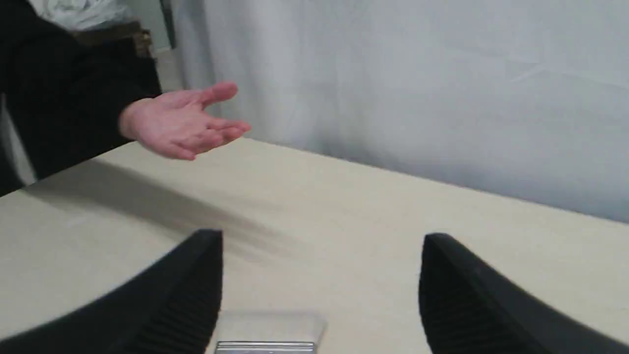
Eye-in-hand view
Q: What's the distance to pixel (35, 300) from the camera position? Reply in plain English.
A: Seen from the camera, pixel (35, 300) lies at a depth of 50.4 cm.
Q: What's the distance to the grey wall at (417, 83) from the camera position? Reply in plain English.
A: Seen from the camera, the grey wall at (417, 83) lies at a depth of 66.1 cm.
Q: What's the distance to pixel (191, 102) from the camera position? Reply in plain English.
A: Seen from the camera, pixel (191, 102) lies at a depth of 56.6 cm.
